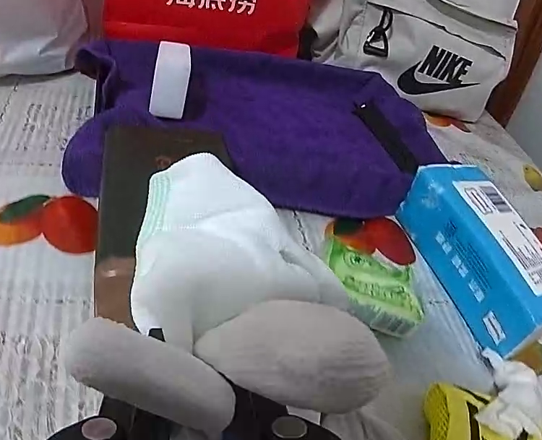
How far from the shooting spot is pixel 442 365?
11.01 inches

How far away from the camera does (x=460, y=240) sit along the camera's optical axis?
31.3cm

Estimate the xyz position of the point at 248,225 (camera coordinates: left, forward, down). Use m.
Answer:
(0.007, 0.133, 0.002)

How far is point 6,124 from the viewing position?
330mm

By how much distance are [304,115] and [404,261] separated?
19.9 cm

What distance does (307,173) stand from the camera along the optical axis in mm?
329

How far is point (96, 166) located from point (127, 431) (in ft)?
0.775

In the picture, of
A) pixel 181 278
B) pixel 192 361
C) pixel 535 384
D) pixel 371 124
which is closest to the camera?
pixel 192 361

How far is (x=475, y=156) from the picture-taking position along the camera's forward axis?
0.549m

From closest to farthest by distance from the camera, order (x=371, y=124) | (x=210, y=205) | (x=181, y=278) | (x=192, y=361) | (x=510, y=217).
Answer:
(x=192, y=361) < (x=181, y=278) < (x=210, y=205) < (x=510, y=217) < (x=371, y=124)

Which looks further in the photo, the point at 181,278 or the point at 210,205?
the point at 210,205

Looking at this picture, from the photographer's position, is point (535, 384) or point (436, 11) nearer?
point (535, 384)

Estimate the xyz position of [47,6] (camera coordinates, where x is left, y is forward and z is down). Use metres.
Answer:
(0.200, 0.342, -0.204)

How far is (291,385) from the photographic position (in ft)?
0.308

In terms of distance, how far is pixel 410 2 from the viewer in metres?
0.496

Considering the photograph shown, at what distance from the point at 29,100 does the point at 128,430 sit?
38.1 centimetres

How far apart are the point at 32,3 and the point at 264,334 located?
1.238ft

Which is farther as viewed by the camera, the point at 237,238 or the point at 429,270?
the point at 429,270

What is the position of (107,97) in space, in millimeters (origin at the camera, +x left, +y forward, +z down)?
(137, 351, -106)

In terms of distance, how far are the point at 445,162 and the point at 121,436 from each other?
0.417m

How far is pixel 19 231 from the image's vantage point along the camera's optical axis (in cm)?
25.5

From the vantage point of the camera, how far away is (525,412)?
0.735 feet
